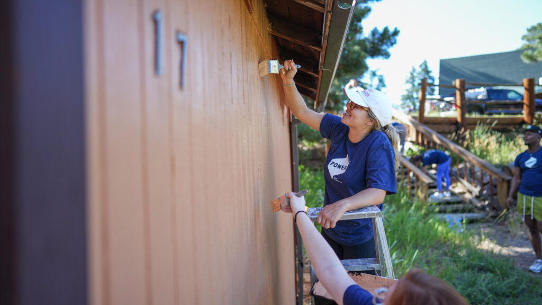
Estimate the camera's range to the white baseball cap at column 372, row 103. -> approx. 1.93 m
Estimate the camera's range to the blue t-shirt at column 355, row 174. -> approx. 1.93 m
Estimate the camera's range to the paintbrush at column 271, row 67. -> approx. 2.01 m
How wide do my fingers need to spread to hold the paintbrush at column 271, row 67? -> approx. 0.06 m
